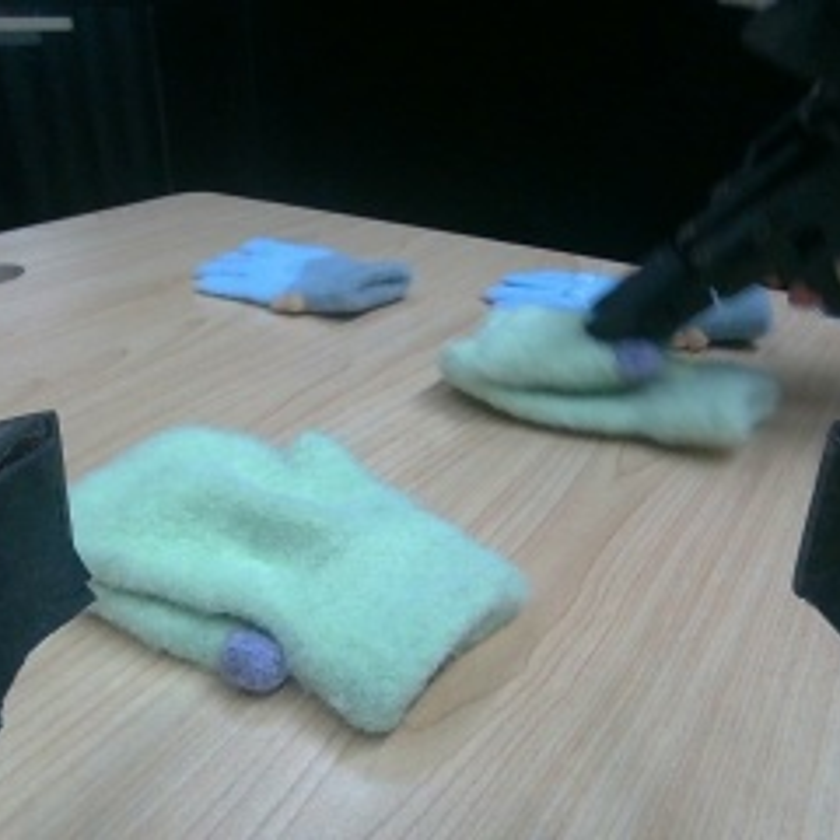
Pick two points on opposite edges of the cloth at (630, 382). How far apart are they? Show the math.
Actual size ~ 12.1 cm
Edges: (450, 347), (773, 411)
Size in pixels = sqrt((773 - 450)**2 + (411 - 347)**2) = 329 px
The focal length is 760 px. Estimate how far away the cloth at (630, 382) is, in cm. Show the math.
Depth = focal length * actual size / size in pixels = 760 * 12.1 / 329 = 28.0 cm
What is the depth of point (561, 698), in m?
0.171
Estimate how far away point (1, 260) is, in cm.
48.1
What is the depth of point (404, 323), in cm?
38.0
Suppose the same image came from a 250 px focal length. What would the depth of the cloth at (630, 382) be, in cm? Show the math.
Depth = focal length * actual size / size in pixels = 250 * 12.1 / 329 = 9.2 cm
